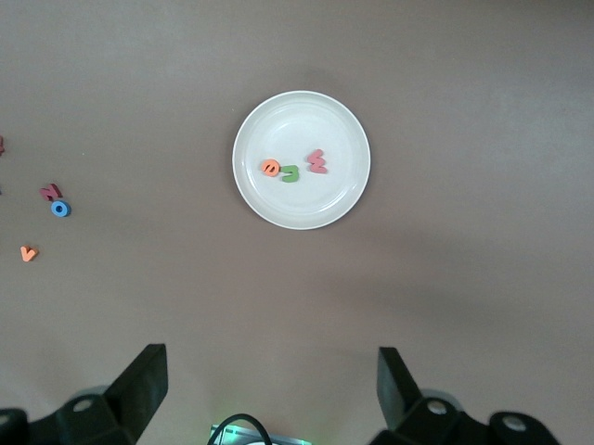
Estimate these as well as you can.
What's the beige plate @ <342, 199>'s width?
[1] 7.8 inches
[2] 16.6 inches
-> 1
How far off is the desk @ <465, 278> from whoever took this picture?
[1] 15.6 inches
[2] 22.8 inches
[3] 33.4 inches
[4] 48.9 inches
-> 2
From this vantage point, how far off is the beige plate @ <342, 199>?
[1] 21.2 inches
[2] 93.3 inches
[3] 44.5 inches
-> 1
